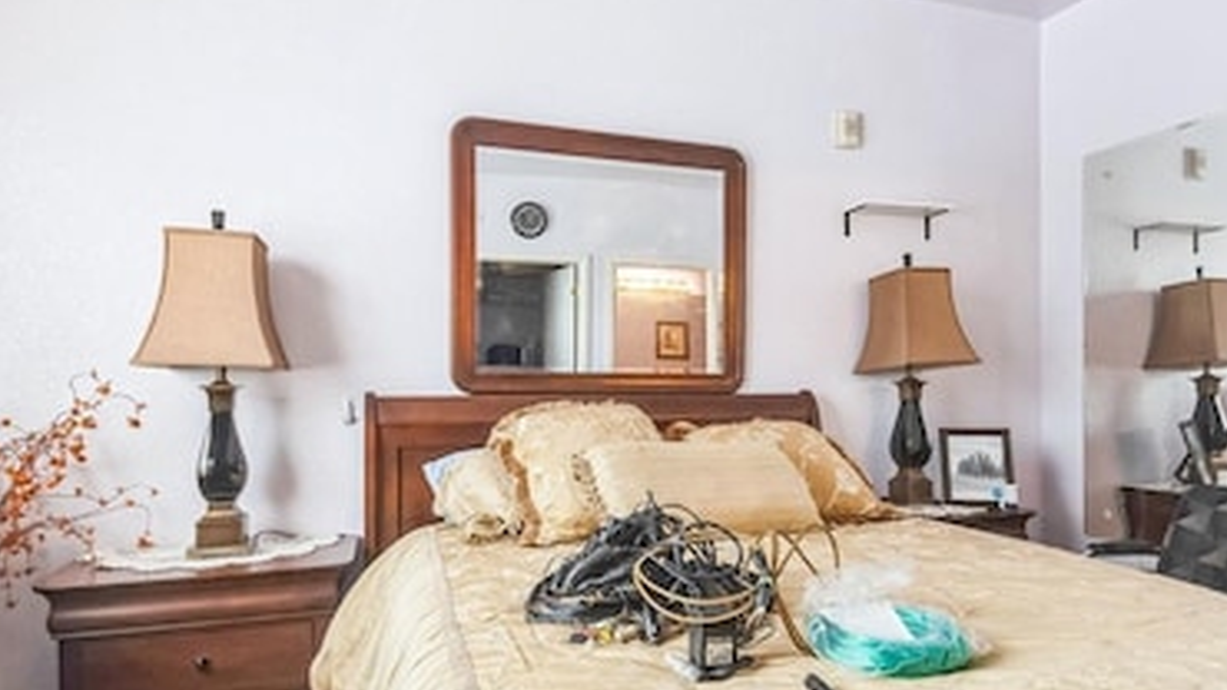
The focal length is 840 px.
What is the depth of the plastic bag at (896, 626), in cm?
117.3
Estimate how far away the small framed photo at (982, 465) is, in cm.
310.5
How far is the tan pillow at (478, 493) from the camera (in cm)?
218.6
